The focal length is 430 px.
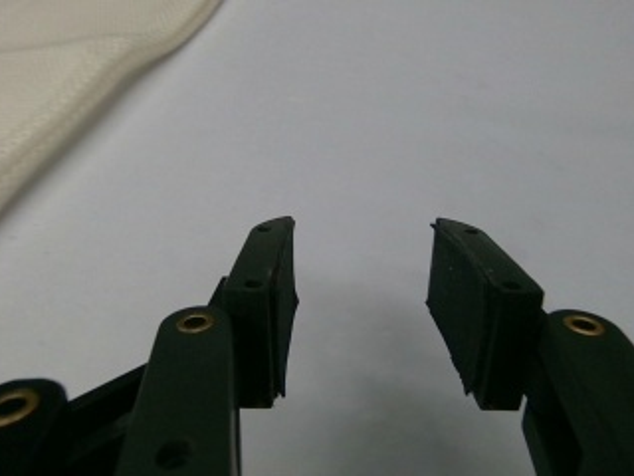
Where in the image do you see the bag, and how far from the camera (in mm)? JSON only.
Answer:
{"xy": [4, 110], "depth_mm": 229}

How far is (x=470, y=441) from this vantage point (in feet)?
0.387

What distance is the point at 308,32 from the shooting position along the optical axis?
0.277 m

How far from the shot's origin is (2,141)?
0.694 feet

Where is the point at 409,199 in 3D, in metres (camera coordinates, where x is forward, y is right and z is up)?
(0.178, 0.038, 0.016)

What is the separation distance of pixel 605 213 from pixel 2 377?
224mm

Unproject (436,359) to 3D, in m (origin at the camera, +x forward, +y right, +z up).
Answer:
(0.133, 0.037, -0.038)

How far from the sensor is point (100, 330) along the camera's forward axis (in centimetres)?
15.4

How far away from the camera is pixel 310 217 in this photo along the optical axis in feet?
0.583

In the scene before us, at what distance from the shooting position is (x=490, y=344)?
7.4 cm

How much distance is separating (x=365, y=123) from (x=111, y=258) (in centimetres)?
13.0

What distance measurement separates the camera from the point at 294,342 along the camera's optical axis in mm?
143

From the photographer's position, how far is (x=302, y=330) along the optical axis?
5.71 inches

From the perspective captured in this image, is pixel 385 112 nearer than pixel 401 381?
No

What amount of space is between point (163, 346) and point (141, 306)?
0.103m

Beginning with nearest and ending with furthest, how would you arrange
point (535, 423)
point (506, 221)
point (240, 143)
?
point (535, 423) < point (506, 221) < point (240, 143)

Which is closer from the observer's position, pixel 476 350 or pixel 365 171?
pixel 476 350

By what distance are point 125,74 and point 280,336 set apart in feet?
0.772
